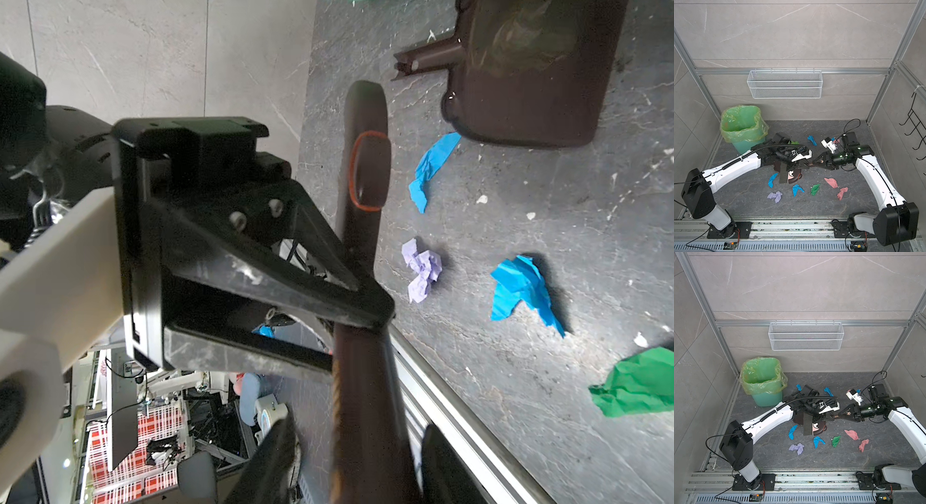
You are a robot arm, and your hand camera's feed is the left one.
I need to move sideways to line up with the blue scrap at (434,168), and the move is 3.7 in to the right.
Depth-wise, along the approach, the dustpan at (539,52) lies in front of the fingers by 10.0 in.
In the wrist camera frame, the gripper points at the dustpan at (539,52) by going up.
Taken left-right from the claw, the dustpan at (539,52) is located 6.1 in to the right.
For the fingertips to be even with the blue scrap at (434,168), the arm must advance 12.4 in.
